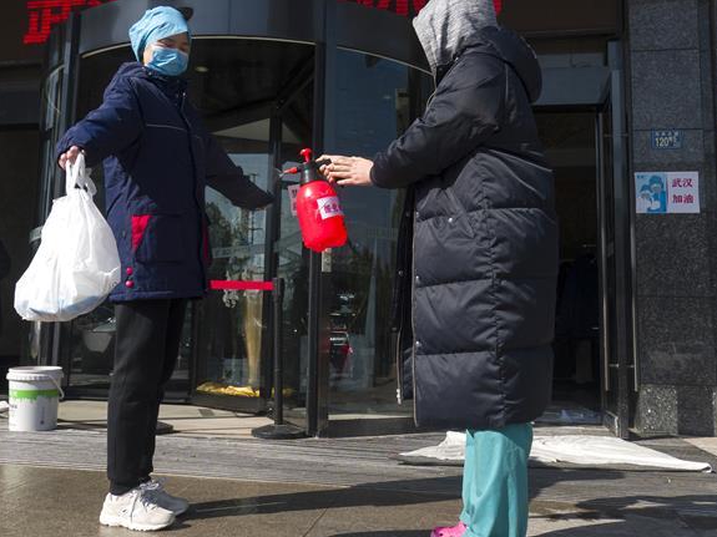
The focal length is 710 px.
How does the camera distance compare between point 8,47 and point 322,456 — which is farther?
point 8,47

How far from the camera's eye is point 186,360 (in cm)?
647

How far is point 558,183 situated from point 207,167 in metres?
9.51

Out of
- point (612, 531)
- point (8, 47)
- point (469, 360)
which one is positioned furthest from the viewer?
point (8, 47)

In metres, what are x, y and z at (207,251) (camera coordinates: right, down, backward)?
(-0.58, -0.07, -2.73)

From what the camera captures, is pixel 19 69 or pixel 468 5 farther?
pixel 19 69

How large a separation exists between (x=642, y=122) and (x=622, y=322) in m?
1.75

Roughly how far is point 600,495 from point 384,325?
2.27m

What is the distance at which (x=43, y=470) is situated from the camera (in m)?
3.47

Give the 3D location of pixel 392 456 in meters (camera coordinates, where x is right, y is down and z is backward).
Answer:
(0.19, 1.09, -4.22)

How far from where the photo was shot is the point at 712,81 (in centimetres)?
586

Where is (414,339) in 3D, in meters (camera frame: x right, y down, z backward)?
(0.17, 0.22, -2.24)

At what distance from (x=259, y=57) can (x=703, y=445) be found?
4.33m

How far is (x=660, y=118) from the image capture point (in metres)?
5.86

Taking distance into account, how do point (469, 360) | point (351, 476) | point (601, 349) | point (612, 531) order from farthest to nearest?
point (601, 349)
point (351, 476)
point (612, 531)
point (469, 360)

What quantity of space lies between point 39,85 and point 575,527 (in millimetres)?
6452

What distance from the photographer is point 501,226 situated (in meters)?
2.06

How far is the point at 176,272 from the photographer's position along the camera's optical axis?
2.51m

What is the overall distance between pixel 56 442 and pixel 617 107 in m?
4.55

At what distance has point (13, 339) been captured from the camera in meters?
10.9

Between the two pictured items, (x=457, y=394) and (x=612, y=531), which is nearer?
(x=457, y=394)

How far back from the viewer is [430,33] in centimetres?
232

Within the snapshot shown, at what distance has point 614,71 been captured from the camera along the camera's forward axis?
17.8 ft
